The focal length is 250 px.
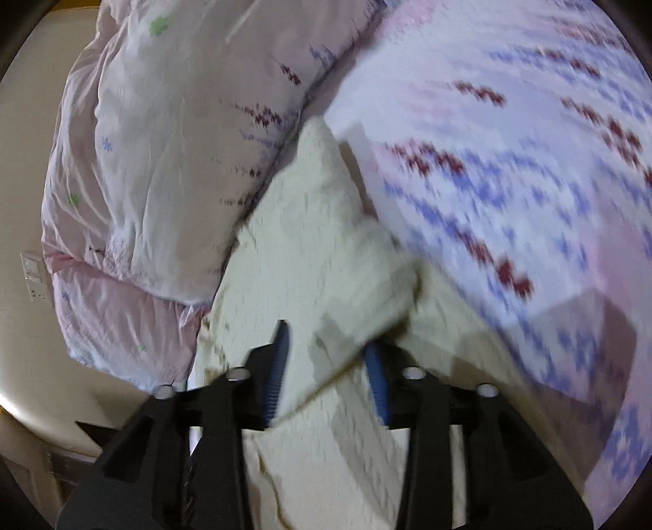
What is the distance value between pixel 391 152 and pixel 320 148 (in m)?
0.053

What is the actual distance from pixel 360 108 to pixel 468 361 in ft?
0.634

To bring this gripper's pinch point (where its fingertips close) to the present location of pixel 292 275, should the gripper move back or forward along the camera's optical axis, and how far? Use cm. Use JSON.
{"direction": "forward", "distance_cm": 5.6}

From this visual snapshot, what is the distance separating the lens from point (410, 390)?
71 millimetres

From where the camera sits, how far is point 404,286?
105 millimetres

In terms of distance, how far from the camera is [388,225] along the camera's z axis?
136mm

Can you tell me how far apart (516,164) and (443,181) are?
4.0 cm

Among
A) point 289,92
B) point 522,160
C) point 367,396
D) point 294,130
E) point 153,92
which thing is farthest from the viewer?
point 294,130

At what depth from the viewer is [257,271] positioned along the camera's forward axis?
241 mm

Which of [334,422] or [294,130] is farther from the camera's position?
[294,130]

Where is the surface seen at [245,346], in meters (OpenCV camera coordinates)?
(-0.082, 0.081, 0.237)

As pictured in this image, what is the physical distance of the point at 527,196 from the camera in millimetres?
75

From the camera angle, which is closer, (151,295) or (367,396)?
(367,396)

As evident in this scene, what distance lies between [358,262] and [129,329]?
477 millimetres

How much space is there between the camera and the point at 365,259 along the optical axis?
12.2 centimetres

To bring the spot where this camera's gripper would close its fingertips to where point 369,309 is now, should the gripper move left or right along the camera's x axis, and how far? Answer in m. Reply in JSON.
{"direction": "right", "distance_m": 0.019}

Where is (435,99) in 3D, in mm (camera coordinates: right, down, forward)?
(68, -103, 117)

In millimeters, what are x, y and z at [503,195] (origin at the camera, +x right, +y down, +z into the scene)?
(77, -31, 85)

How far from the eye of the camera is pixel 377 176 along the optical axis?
0.489 ft

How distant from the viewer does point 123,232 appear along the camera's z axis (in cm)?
24.3

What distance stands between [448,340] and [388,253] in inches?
1.92

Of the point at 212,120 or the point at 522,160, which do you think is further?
the point at 212,120

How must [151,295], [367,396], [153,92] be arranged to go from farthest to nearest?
[151,295] → [153,92] → [367,396]

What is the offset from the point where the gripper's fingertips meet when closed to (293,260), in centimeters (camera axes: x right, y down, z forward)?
(-2.5, -4.1, 5.9)

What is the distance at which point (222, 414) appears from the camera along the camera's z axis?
58 mm

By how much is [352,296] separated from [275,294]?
9.6 centimetres

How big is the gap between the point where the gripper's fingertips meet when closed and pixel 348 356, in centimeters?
1.6
